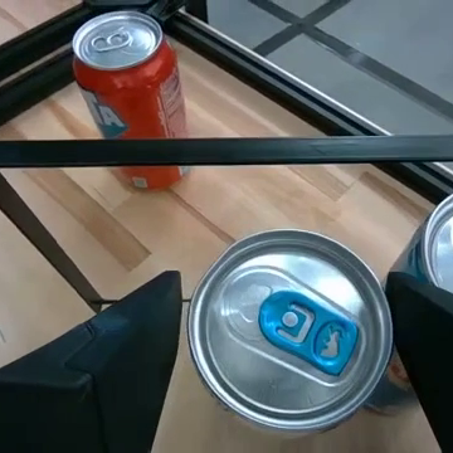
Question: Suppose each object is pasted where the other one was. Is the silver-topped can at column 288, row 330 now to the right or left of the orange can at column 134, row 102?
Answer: Left

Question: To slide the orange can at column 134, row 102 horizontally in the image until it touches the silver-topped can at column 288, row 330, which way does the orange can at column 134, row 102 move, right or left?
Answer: Right

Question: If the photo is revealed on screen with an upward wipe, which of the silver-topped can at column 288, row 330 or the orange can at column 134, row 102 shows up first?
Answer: The silver-topped can

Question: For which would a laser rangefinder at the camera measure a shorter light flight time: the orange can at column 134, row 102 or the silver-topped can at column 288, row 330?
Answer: The silver-topped can

